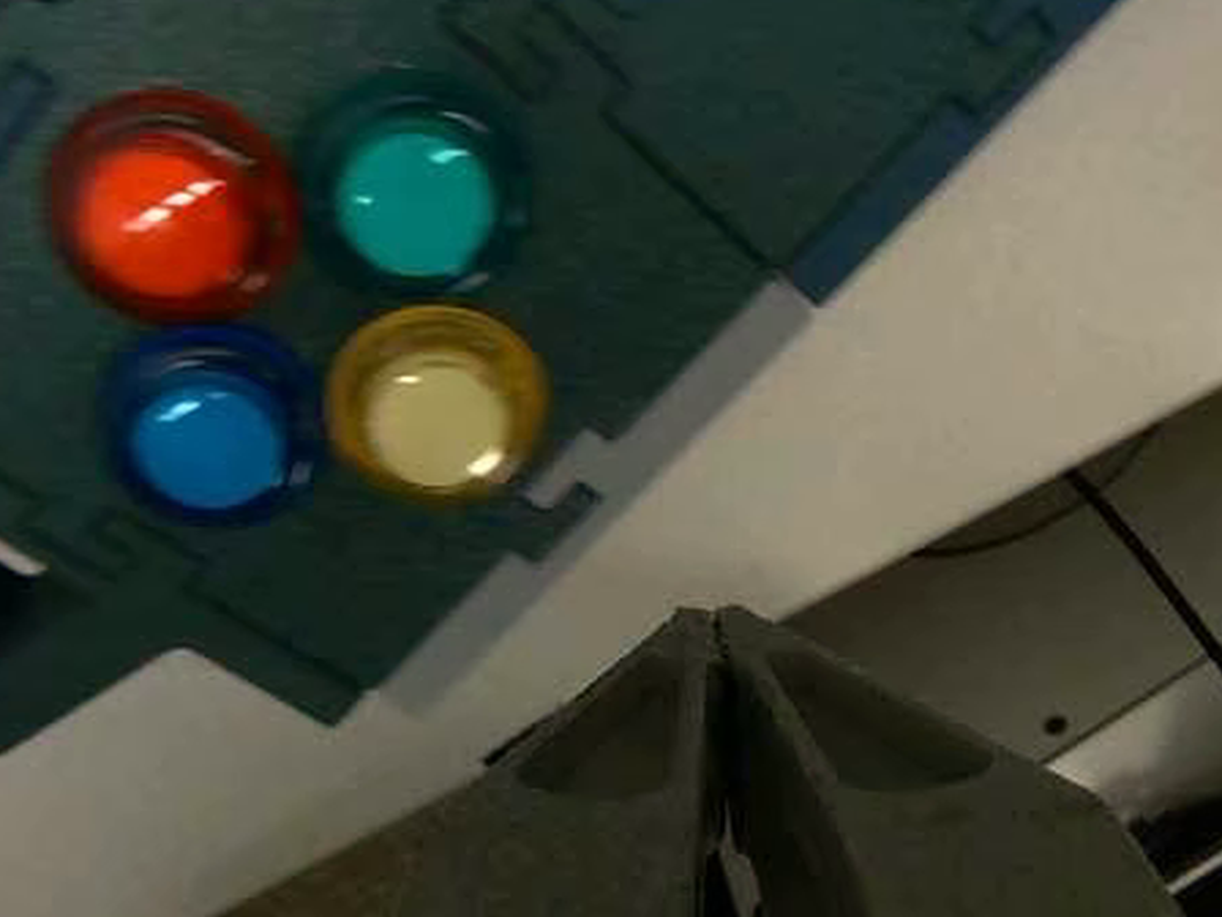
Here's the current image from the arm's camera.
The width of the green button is two centimetres.
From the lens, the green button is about sixteen centimetres away.
